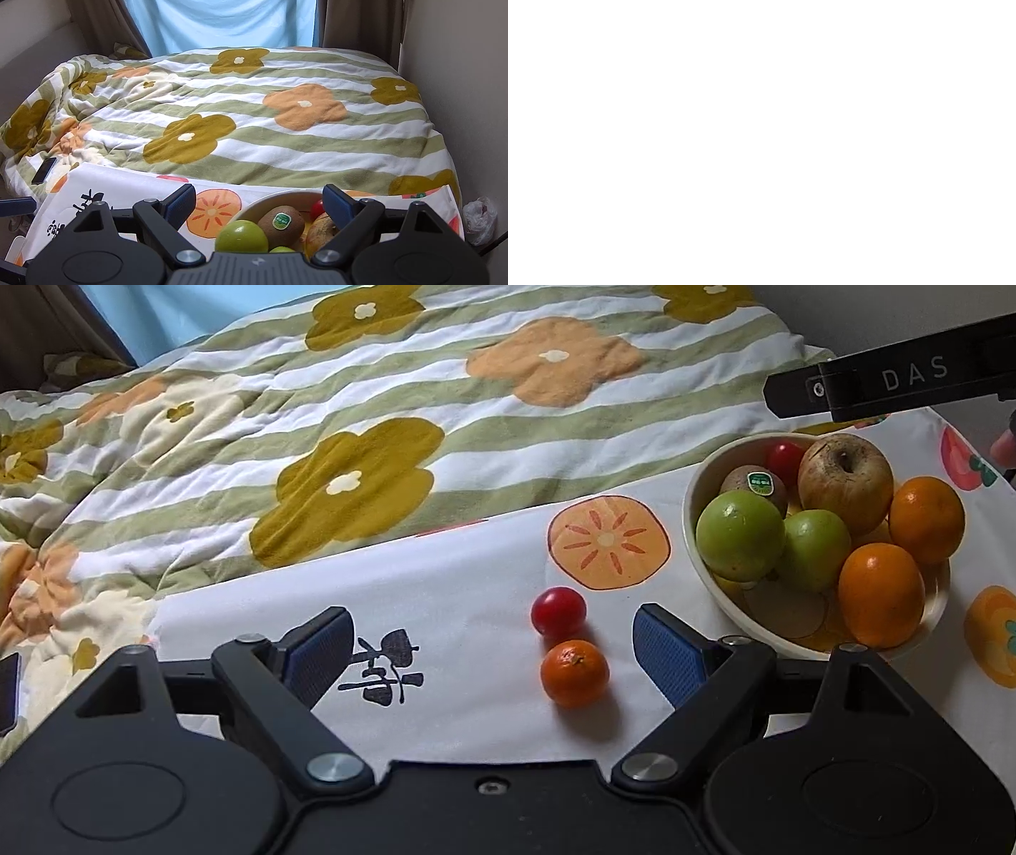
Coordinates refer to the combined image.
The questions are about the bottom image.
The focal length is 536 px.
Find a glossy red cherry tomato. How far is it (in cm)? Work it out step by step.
Location: (558, 610)
Edge pixels: (531, 623), (586, 604)
Size in the image = sqrt((586 - 531)^2 + (623 - 604)^2) = 58 px
Physical size: about 3.3 cm
Distance from the camera = focal length * physical size / size in the image = 536 * 3.3 / 58 = 30.5 cm
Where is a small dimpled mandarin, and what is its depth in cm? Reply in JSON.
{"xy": [574, 674], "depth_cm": 26.3}
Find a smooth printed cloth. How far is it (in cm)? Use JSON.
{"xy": [460, 570], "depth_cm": 35.5}
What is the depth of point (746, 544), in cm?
27.2
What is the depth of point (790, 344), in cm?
78.6
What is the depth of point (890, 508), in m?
0.28
